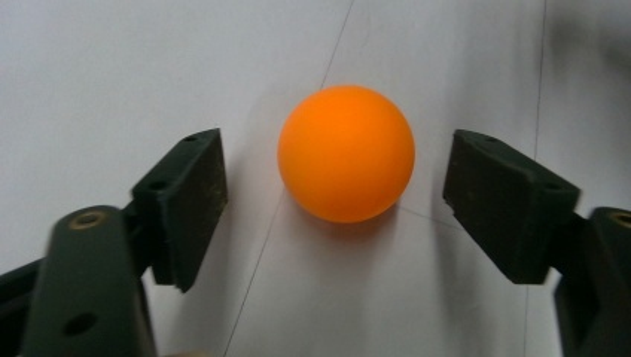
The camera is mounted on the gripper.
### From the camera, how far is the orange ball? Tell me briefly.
Roughly 0.079 m from the viewpoint.

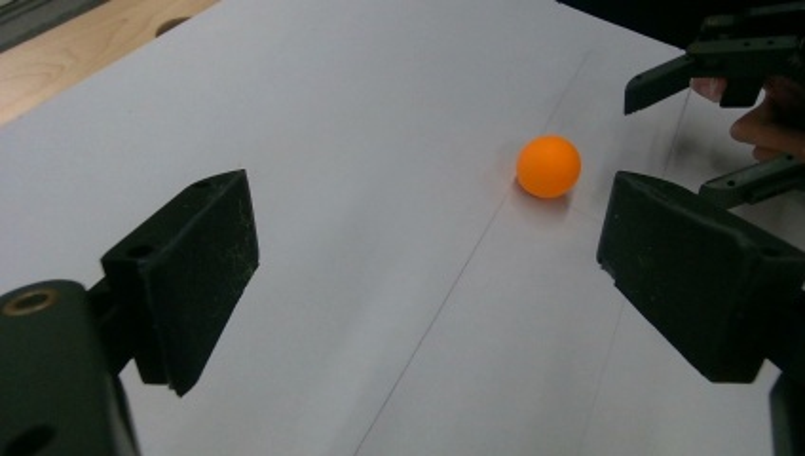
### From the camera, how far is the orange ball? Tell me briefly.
Roughly 0.254 m from the viewpoint.

